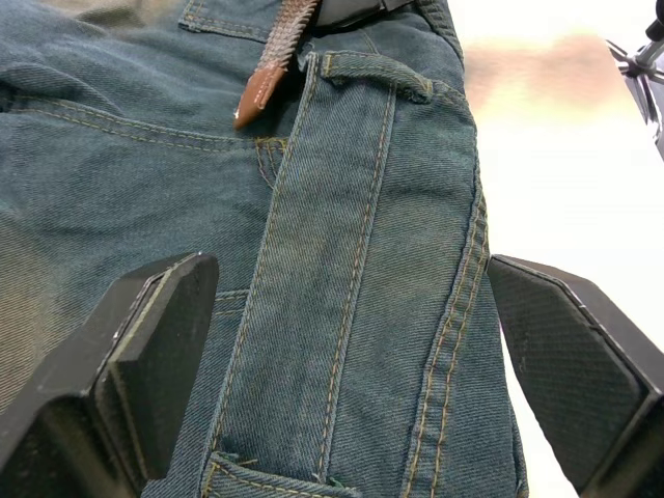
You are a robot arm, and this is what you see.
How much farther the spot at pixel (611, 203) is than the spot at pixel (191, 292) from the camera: 167 mm.
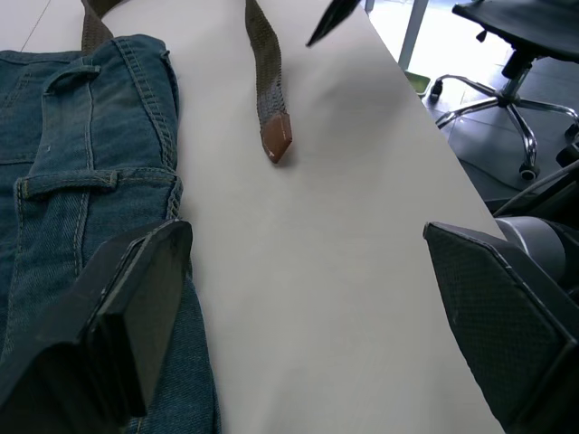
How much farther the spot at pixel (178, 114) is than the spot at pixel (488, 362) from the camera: 268 mm.
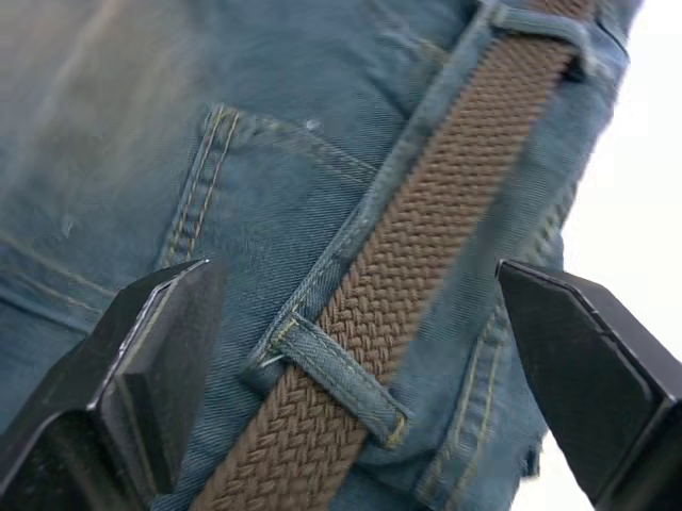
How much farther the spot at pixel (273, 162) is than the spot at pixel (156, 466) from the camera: 108 mm.
